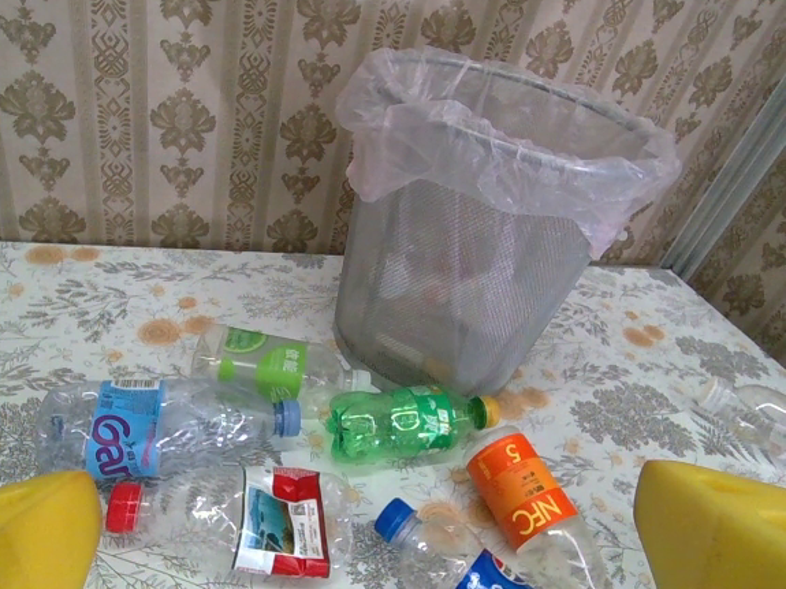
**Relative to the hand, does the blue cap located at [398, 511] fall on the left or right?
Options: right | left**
right

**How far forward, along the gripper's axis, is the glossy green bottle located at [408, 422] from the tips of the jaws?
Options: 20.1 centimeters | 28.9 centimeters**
28.9 centimeters

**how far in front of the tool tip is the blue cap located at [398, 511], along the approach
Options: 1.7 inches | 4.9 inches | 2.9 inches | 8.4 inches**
8.4 inches

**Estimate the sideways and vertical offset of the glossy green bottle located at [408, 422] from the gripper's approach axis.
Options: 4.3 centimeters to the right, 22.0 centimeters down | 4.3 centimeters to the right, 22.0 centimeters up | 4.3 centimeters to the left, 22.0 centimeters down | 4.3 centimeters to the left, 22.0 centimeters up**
4.3 centimeters to the right, 22.0 centimeters down

